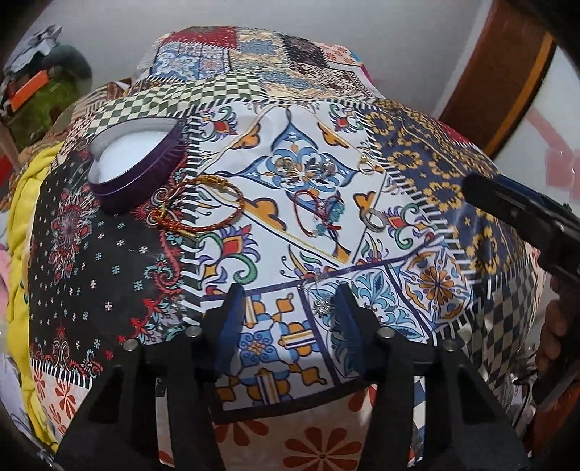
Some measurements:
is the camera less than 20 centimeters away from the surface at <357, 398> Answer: yes
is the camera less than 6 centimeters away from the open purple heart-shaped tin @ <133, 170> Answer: no
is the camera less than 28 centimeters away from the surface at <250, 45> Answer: no
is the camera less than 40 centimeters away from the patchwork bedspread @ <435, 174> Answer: yes
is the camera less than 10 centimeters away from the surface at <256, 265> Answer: no
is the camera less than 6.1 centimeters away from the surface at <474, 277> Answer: no
